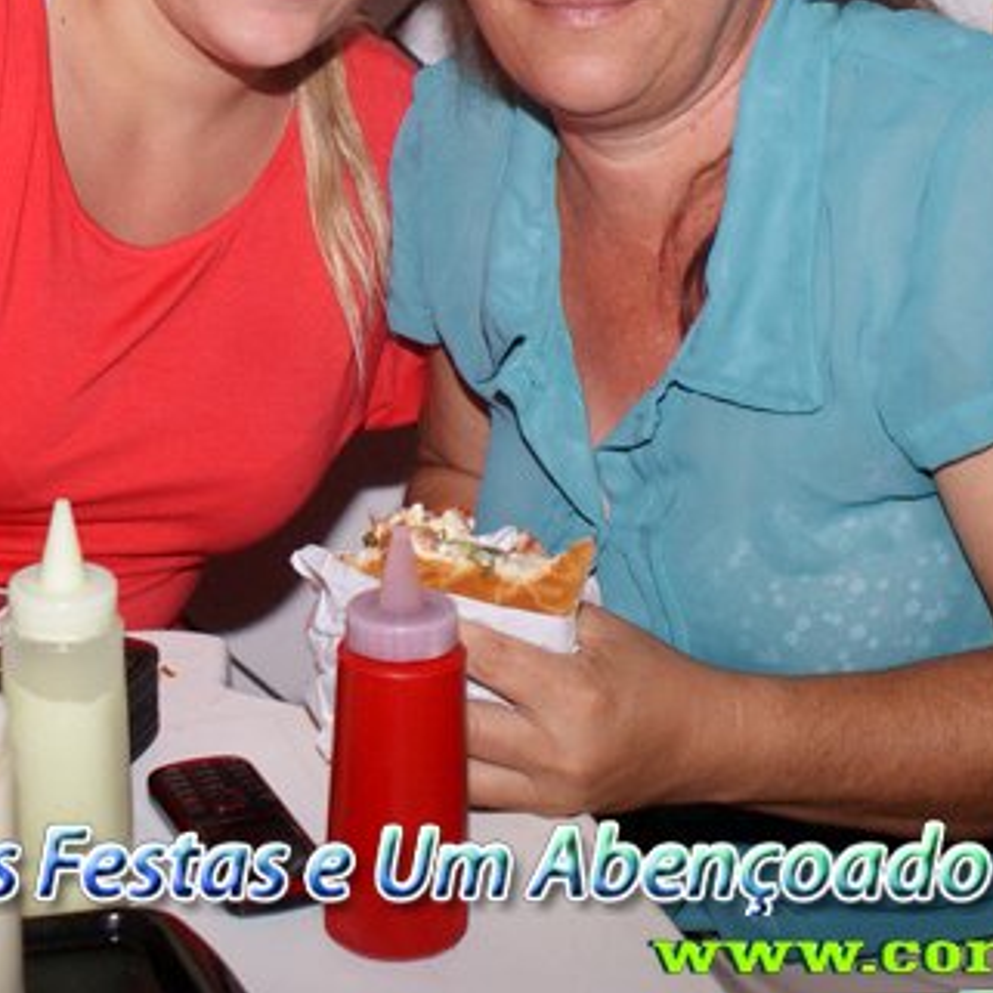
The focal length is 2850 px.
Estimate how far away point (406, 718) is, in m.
0.973
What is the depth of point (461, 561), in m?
1.172
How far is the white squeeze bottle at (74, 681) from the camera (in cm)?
103.5
